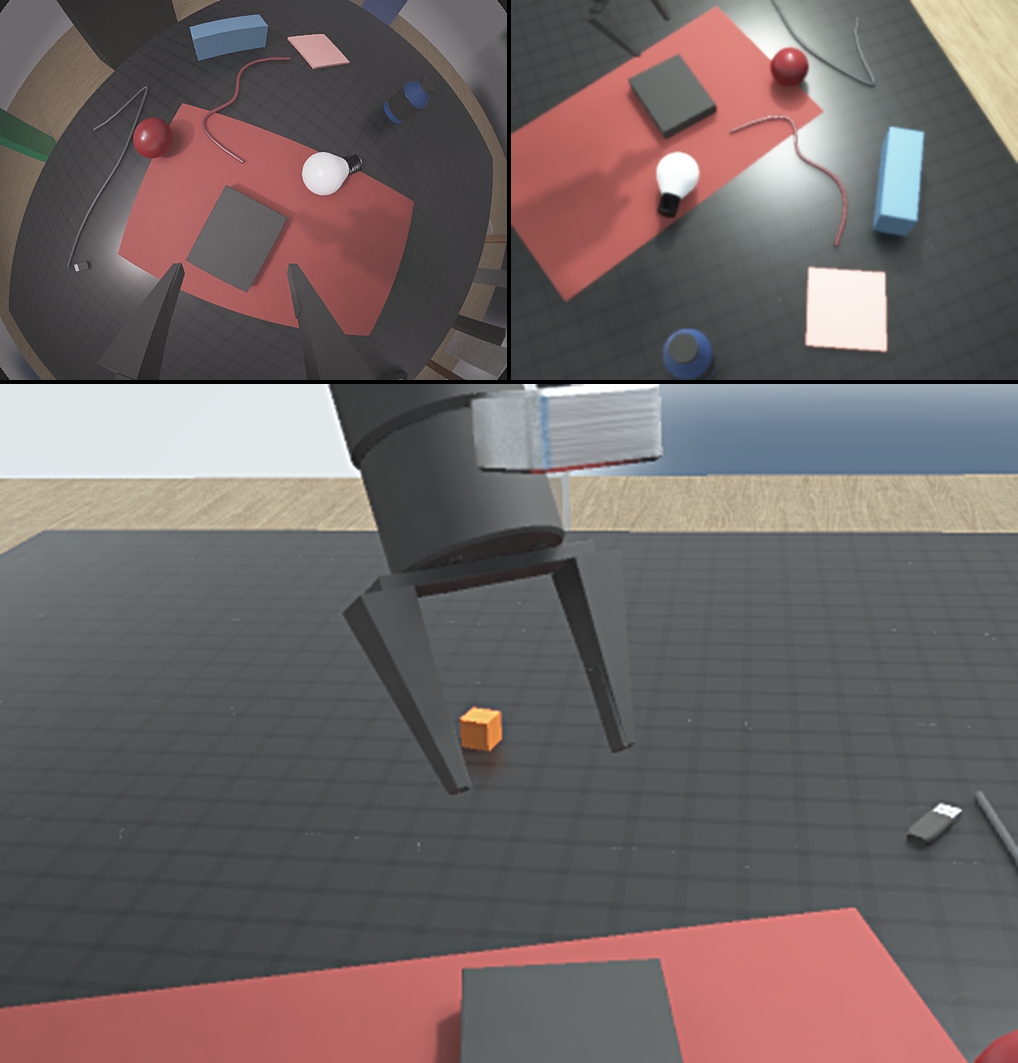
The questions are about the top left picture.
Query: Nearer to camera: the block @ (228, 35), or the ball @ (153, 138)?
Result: Going with the ball.
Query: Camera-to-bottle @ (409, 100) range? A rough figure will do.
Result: That's 23 cm.
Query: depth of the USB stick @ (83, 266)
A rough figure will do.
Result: Maybe 21 cm.
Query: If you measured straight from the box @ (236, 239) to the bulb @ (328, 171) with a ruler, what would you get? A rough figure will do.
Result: About 13 cm.
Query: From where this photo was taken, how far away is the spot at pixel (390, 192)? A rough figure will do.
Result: Its depth is about 27 cm.
